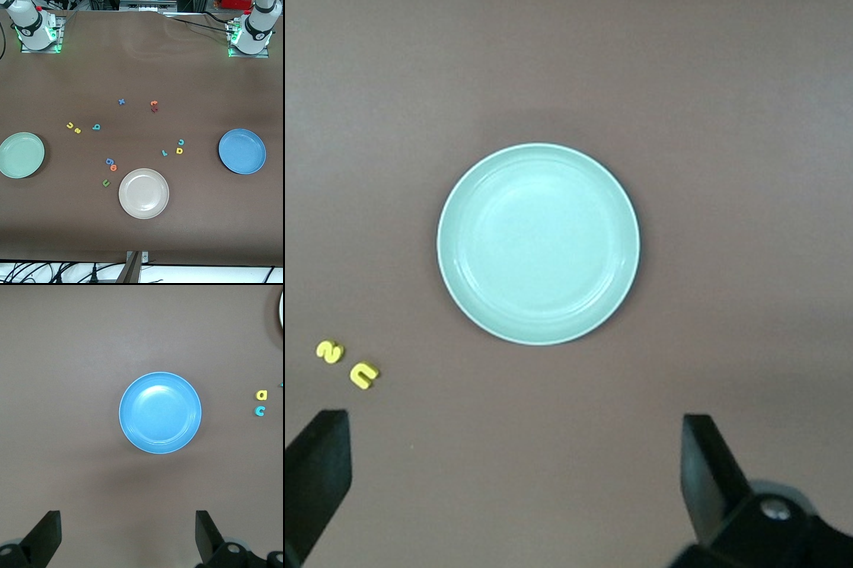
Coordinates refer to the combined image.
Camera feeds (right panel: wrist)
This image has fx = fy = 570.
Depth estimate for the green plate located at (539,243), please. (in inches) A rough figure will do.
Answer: 23 inches.
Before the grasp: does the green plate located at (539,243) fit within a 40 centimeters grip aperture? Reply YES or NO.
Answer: YES.
